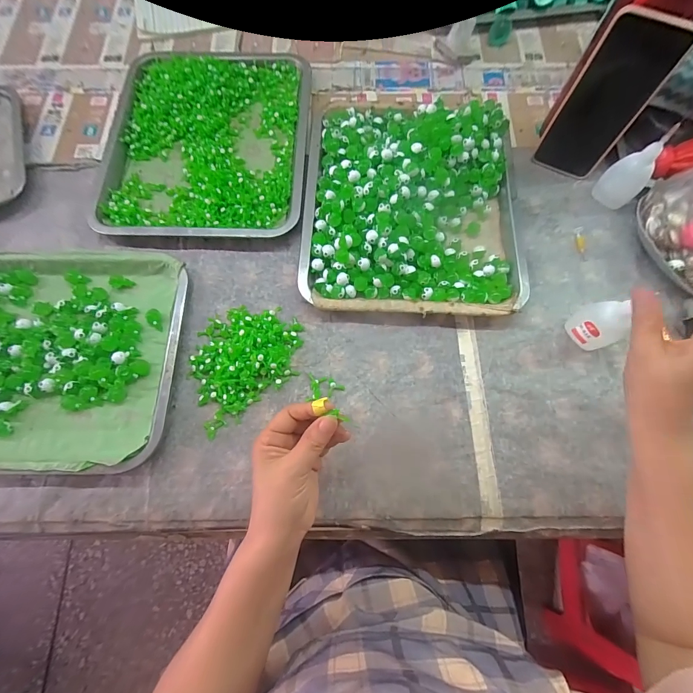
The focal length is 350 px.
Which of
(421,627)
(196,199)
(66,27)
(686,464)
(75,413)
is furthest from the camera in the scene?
(66,27)

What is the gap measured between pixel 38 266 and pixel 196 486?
0.32 m

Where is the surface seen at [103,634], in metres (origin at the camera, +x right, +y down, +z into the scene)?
(-0.661, 0.783, 0.940)

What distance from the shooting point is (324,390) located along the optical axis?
0.38 m

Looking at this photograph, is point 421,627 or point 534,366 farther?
point 534,366

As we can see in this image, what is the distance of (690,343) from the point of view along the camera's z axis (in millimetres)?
243

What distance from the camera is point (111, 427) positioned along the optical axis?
1.190ft

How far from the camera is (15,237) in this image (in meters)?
0.43

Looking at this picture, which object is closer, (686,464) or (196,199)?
(686,464)

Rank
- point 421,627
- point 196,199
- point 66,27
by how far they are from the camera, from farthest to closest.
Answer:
point 66,27 > point 196,199 > point 421,627

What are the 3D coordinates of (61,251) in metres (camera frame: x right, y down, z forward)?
(-0.342, -0.114, 0.414)

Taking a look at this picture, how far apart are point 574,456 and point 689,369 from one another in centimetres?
14.5

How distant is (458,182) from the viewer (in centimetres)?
42.8

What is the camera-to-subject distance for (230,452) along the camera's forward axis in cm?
35.7

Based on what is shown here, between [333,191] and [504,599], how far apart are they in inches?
20.94

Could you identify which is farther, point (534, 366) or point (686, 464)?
point (534, 366)

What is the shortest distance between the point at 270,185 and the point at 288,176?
0.089 ft

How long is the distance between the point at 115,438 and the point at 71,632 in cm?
102.4

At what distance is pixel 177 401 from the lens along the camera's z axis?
37.2 centimetres

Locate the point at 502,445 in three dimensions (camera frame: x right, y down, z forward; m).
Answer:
(0.162, 0.102, 0.357)

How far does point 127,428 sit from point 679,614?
0.52 meters

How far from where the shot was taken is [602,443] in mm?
355

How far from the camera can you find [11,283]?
1.308 feet
